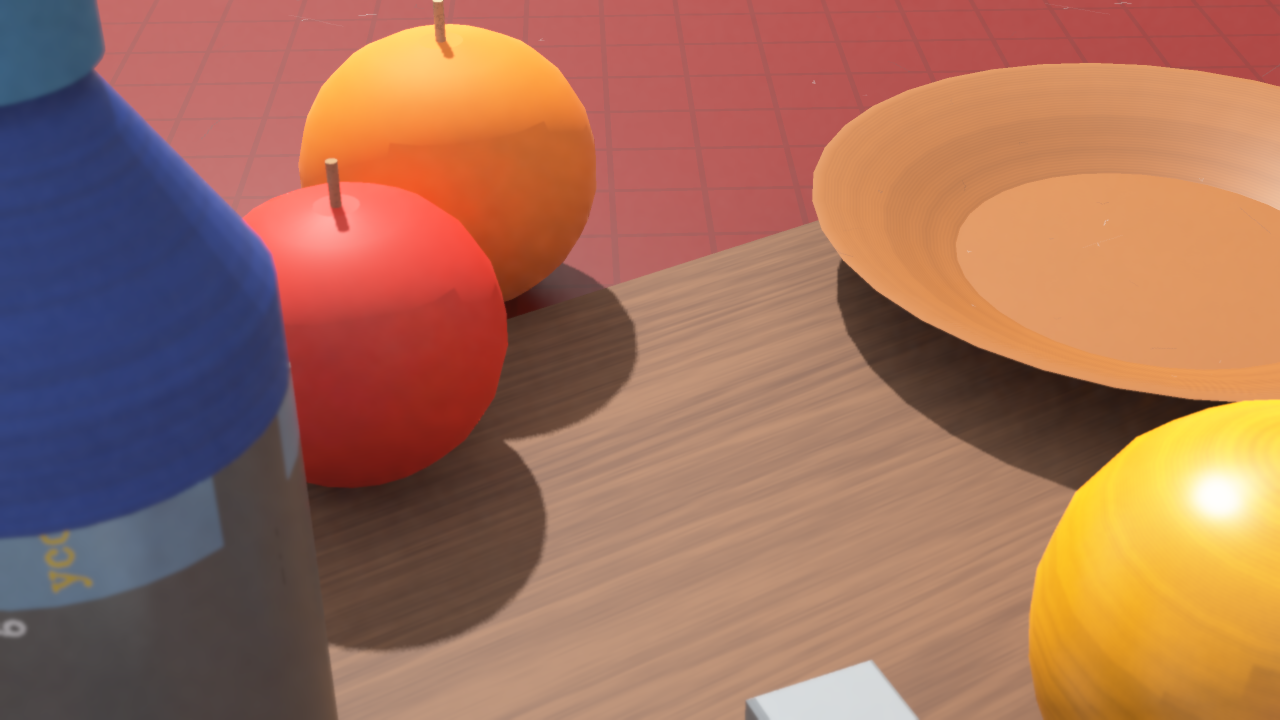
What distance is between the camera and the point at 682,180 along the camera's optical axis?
495 mm

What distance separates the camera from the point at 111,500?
21.1 cm

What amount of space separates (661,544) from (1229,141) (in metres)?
0.238

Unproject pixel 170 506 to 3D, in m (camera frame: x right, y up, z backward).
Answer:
(-0.060, -0.019, -0.217)

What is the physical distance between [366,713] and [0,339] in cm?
13.4

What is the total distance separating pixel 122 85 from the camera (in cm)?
55.2

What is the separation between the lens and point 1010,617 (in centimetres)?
33.5

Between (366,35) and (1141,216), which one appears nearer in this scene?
(1141,216)

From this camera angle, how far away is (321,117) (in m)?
0.403

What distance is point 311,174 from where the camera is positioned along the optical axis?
406mm

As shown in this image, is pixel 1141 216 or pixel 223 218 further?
pixel 1141 216

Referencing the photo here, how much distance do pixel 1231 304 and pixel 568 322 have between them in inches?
6.62

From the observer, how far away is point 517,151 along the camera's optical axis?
0.394 m

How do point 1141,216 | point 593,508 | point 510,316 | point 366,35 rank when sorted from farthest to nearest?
point 366,35 > point 1141,216 > point 510,316 > point 593,508

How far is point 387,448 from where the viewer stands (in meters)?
0.344

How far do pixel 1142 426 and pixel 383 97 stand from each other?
0.192 meters

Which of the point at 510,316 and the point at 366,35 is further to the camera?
the point at 366,35

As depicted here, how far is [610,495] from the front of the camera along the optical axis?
36.9 cm

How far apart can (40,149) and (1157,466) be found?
169 mm

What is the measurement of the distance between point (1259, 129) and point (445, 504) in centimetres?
27.3

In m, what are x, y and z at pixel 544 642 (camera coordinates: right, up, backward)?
(-0.019, -0.055, -0.329)

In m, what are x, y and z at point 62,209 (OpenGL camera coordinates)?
(-0.070, 0.018, -0.204)

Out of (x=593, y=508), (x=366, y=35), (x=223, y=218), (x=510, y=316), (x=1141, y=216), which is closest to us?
(x=223, y=218)
